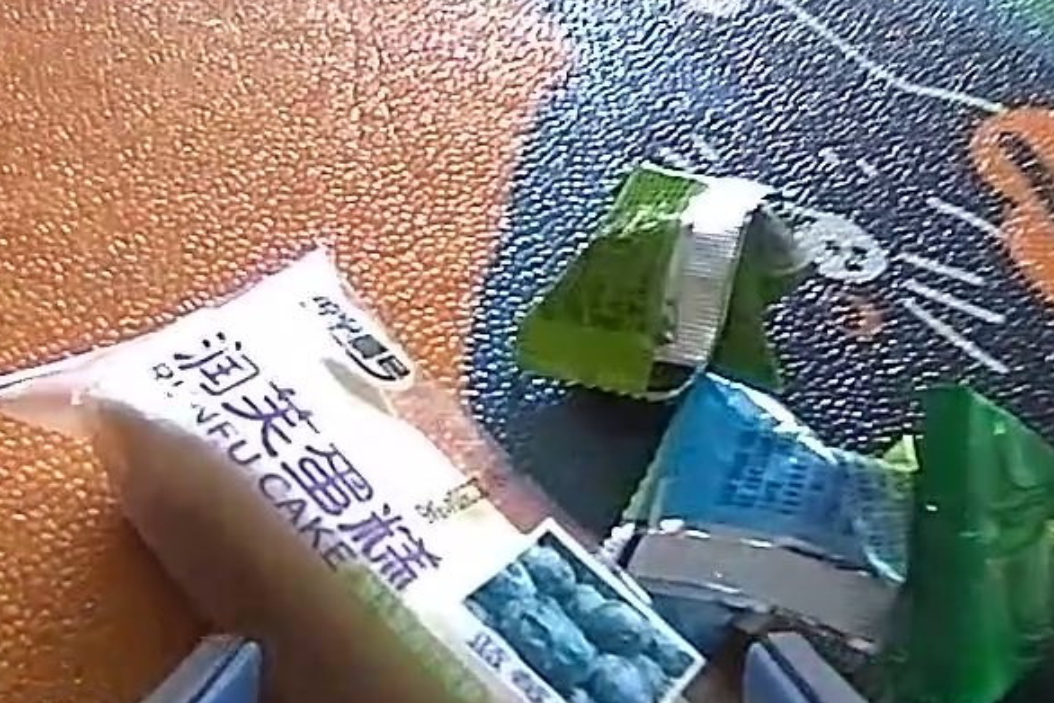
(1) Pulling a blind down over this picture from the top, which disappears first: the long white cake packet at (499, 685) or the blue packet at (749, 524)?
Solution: The blue packet
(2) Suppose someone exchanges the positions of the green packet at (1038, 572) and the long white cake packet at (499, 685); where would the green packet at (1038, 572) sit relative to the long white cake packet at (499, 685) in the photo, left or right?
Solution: Left
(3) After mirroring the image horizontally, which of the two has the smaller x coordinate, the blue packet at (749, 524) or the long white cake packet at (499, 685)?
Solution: The blue packet
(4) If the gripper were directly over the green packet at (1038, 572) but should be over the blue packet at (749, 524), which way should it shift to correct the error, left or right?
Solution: Left
